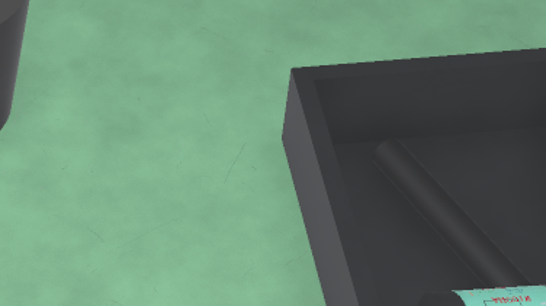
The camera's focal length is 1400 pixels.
Question: What's the distance from my viewpoint to pixel (487, 247) in mm?
Answer: I'd estimate 963 millimeters.

Question: Measure how far pixel (330, 163) and pixel (532, 206) are from each other. I need it in mm.
Answer: About 174 millimeters apart.

Question: Measure pixel (487, 247) to pixel (48, 305), straight line. I need it in mm.
Answer: approx 300 millimeters

Question: If I'm looking through this camera, how far away is pixel (532, 206) in mm?
Answer: About 1025 millimeters from the camera.

Question: What distance is pixel (498, 116) from the camera at in mm?
Answer: Estimated at 1061 millimeters.

Question: How far does the camera sit from pixel (339, 147) in mm?
Answer: Roughly 1047 millimeters from the viewpoint.

Question: Where along the depth axis is pixel (413, 229), counting from the camera in mm?
Answer: 1000 millimeters from the camera.

